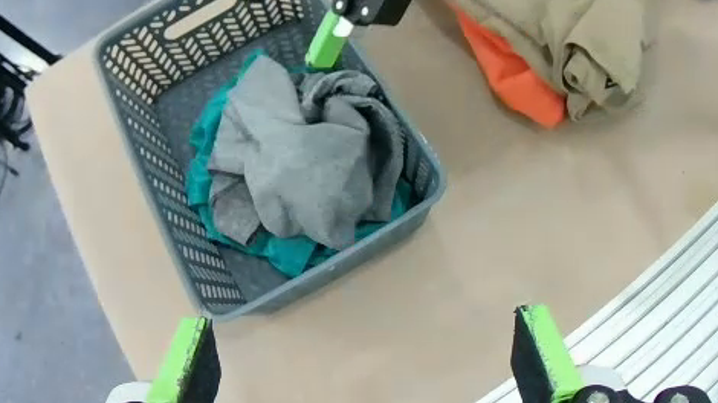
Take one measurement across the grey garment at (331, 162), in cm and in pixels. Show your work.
Actual span ≈ 17.7 cm
Opposite edges: (215, 143), (399, 174)
Span in the image = √((399 - 215)² + (174 - 143)²) = 187 px
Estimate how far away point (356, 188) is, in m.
0.44
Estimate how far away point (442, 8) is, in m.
0.62
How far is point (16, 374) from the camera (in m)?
1.35
